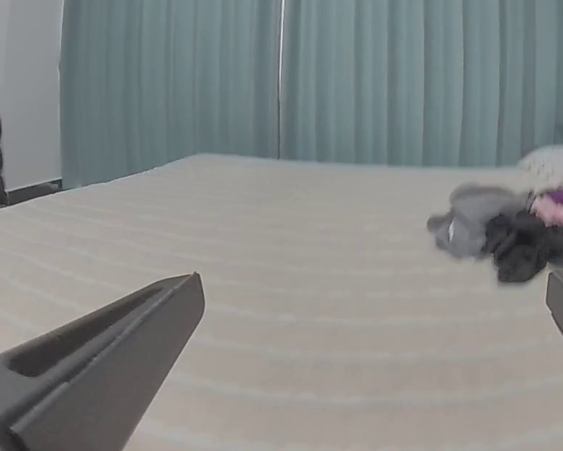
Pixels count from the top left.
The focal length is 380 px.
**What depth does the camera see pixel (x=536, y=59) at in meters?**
1.50 m

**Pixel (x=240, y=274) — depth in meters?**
0.70 m

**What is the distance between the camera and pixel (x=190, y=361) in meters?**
0.49 m

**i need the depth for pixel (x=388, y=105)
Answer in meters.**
1.82 m

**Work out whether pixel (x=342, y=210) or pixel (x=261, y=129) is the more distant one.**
Pixel (x=261, y=129)

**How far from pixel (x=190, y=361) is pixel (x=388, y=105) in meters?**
1.67 m

